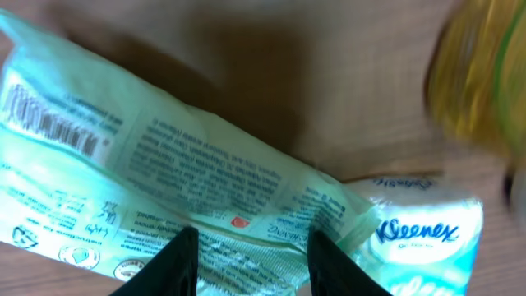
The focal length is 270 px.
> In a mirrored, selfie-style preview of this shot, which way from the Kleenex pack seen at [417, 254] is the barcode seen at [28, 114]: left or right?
right
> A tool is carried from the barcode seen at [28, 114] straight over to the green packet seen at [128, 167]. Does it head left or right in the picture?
right
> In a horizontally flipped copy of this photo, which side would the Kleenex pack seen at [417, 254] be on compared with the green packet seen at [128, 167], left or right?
left
